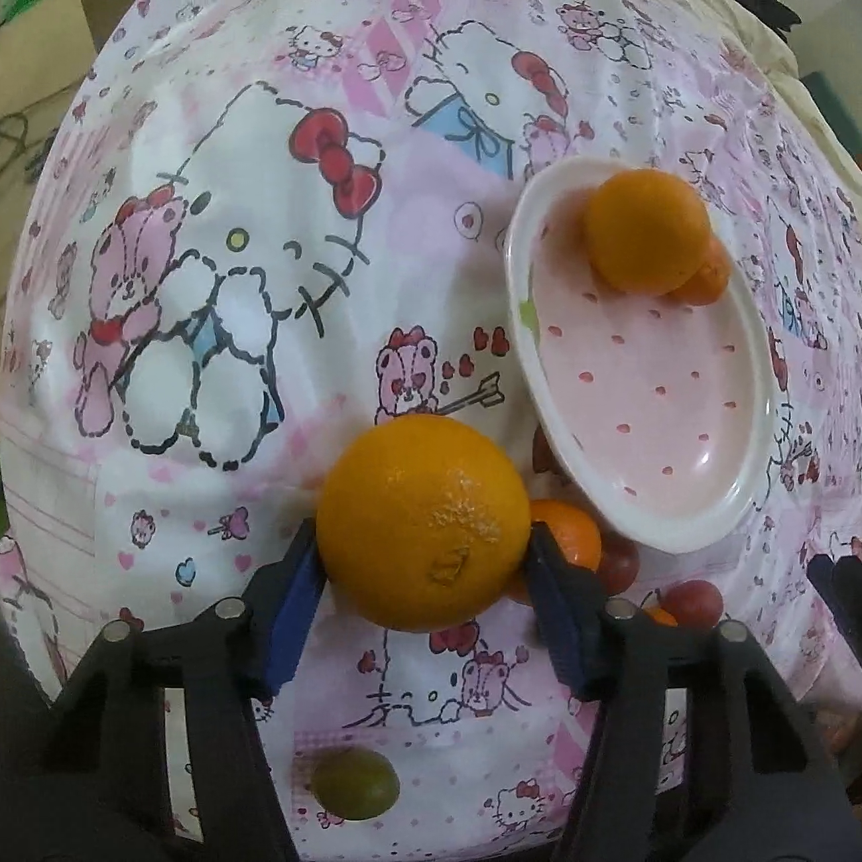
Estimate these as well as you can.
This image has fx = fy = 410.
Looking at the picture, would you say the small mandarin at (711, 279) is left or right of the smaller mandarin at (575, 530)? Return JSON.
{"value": "right"}
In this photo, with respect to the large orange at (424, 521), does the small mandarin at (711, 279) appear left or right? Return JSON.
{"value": "right"}
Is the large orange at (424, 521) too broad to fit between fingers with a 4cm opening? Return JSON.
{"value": true}
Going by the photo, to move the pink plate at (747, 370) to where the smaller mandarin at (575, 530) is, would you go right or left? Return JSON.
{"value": "left"}
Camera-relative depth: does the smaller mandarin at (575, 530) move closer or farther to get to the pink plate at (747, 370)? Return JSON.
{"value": "farther"}
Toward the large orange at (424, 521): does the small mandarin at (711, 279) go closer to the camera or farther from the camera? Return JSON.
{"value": "closer"}
